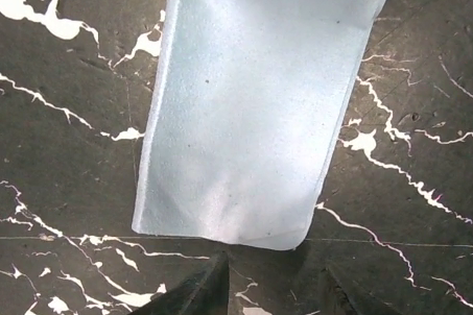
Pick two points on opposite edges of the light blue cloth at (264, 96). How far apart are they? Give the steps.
Actual size ≈ 6.6 cm
Endpoints: (157, 79), (344, 109)
Apparent size = sqrt((344 - 157)^2 + (109 - 79)^2) = 189 px
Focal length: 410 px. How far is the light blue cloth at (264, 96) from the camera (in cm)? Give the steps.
Depth = focal length * actual size / apparent size = 410 * 6.6 / 189 = 14.3 cm
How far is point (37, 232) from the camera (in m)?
0.153
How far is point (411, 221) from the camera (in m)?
0.166
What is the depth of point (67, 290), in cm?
16.3
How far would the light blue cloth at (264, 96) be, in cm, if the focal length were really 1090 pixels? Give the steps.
Depth = focal length * actual size / apparent size = 1090 * 6.6 / 189 = 38.1 cm
